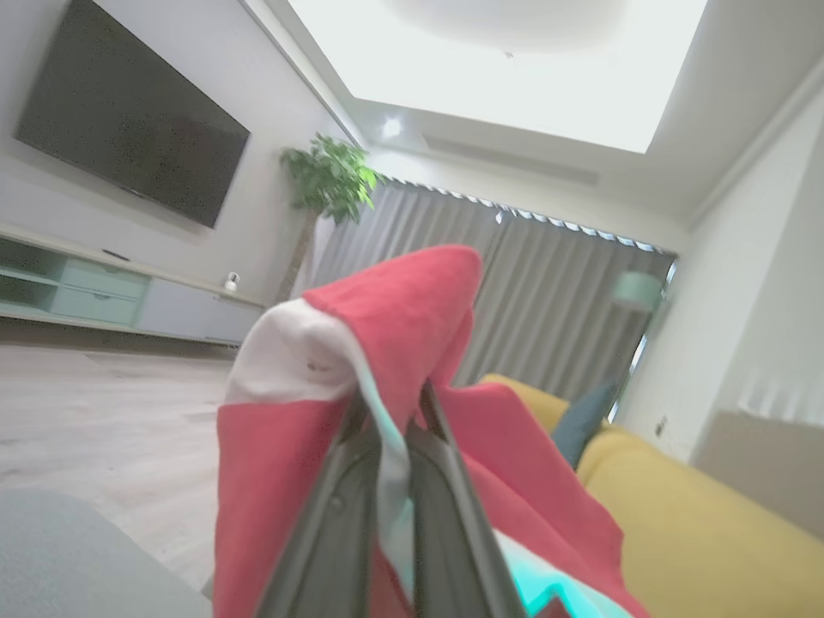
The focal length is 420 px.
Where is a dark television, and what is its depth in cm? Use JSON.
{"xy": [132, 146], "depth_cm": 223.5}
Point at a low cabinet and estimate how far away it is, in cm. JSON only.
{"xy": [12, 283], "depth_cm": 187.1}
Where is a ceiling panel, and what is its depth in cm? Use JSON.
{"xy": [509, 60], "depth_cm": 230.6}
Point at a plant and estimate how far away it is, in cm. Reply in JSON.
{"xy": [329, 180], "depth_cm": 346.7}
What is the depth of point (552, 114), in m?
2.583
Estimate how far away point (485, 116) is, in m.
2.873
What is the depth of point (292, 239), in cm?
377.9
